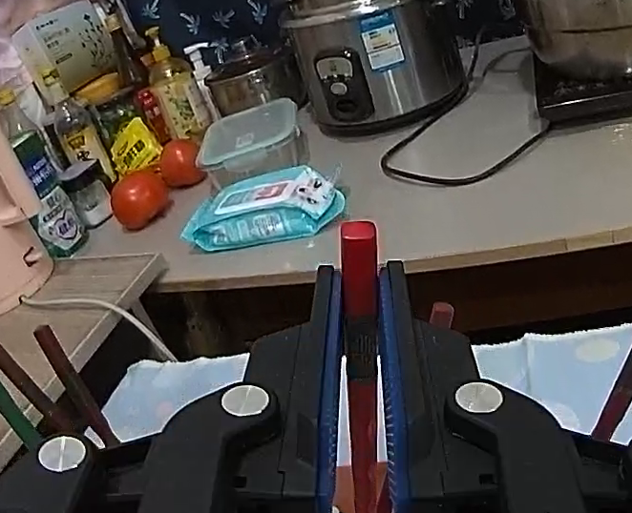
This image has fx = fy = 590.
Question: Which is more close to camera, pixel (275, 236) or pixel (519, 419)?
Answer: Pixel (519, 419).

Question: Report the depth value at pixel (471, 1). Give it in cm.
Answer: ~97.1 cm.

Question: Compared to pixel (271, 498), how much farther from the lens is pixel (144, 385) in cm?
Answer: ~47.9 cm.

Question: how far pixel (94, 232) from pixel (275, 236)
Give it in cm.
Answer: ~37.2 cm.

